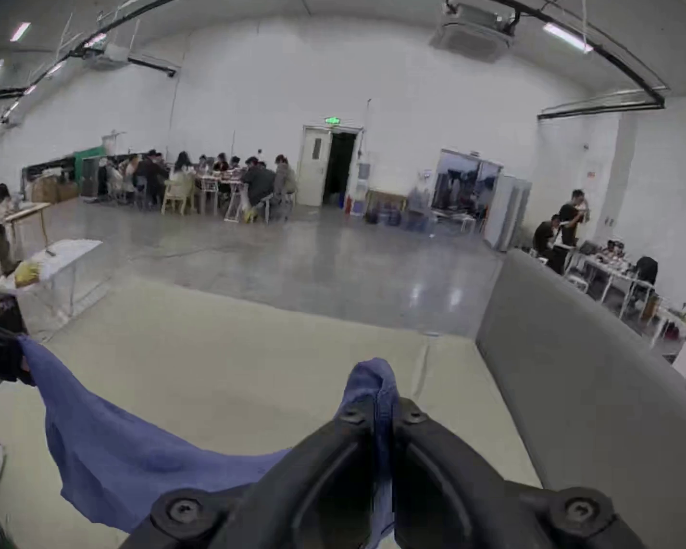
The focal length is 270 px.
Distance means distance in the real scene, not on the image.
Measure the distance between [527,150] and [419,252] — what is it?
455.7 cm

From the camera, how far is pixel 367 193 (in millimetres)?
6346

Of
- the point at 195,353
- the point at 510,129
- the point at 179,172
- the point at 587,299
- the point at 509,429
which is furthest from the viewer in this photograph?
the point at 510,129

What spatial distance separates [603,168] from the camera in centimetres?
437.1

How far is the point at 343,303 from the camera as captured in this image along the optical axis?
2.676 m

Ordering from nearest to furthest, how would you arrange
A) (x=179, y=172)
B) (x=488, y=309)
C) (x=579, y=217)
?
(x=488, y=309)
(x=579, y=217)
(x=179, y=172)

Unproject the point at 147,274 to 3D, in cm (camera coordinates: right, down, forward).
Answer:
(-217.3, -2.0, 256.6)

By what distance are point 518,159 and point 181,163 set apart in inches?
304.98

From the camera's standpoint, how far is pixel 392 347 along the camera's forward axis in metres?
1.143

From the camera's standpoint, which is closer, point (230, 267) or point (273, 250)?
point (230, 267)

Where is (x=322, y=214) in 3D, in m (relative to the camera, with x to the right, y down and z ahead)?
(-0.493, -1.404, 6.373)

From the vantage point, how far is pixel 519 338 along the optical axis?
0.839 m

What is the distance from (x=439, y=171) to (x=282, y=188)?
3.935 meters

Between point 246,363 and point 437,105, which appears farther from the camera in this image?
point 437,105

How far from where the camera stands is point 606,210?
173.77 inches

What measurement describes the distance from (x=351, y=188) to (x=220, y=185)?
311.3cm

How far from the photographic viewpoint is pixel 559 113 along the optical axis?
13.998 ft

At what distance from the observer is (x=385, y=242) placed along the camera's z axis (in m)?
4.991

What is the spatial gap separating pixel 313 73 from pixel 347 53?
100.6 centimetres

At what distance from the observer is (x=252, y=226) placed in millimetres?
4724

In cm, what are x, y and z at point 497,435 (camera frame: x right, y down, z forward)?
(49.2, 53.5, 69.5)

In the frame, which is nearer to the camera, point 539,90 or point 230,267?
point 230,267

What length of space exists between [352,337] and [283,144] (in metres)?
6.632
